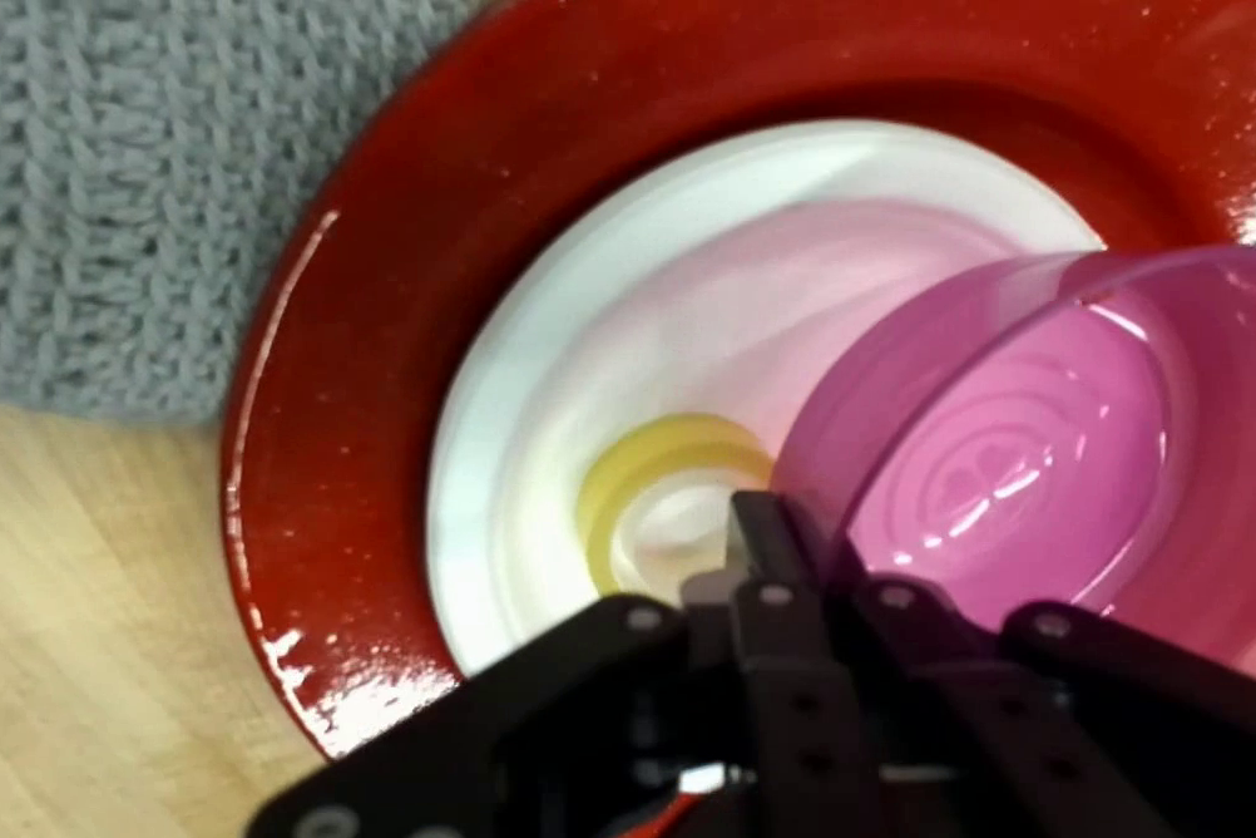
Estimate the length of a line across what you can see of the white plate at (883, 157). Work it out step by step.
Real size ≈ 13.1 cm
Edges: (428, 574), (956, 138)
Size in pixels = √((956 - 428)² + (574 - 138)²) = 685 px
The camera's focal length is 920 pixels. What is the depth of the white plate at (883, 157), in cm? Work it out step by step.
Depth = focal length × real size / size in pixels = 920 × 13.1 / 685 = 17.6 cm
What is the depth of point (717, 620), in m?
0.129
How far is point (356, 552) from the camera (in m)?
0.191
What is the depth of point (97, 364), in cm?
15.4
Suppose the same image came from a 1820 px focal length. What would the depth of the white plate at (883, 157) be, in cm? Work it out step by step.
Depth = focal length × real size / size in pixels = 1820 × 13.1 / 685 = 34.8 cm
